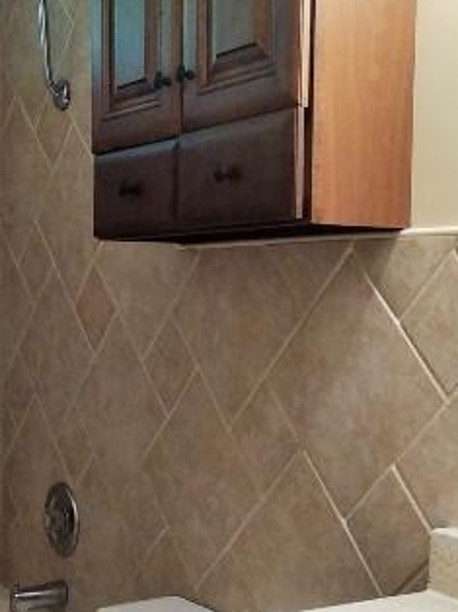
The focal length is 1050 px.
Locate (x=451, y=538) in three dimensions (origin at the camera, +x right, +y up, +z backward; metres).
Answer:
(0.32, -0.33, -1.51)

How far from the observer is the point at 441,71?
1617 millimetres

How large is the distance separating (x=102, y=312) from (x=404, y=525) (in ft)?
3.64

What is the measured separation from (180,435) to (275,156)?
2.73ft

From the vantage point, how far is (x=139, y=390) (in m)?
2.37

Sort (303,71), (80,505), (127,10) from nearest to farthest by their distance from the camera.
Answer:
(303,71) < (127,10) < (80,505)

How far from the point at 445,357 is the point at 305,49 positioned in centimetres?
49

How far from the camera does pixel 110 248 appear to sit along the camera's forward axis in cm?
250

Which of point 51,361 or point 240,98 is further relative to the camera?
point 51,361

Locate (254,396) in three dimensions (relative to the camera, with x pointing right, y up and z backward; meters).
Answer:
(0.05, -0.17, -1.99)

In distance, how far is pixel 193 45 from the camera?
172cm

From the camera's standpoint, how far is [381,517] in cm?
169

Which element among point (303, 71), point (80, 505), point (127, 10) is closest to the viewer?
point (303, 71)

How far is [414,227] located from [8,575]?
1.89 metres

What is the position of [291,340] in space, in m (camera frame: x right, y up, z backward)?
(0.11, -0.06, -1.90)

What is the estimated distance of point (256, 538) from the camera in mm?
1974

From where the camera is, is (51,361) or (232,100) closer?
(232,100)

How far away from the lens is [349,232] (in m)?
1.72

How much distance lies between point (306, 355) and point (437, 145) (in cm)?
44

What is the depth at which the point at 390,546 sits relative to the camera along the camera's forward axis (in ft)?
5.48

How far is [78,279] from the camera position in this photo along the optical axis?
2651 millimetres

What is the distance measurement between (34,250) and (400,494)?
5.02ft

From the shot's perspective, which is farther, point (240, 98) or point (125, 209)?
point (125, 209)
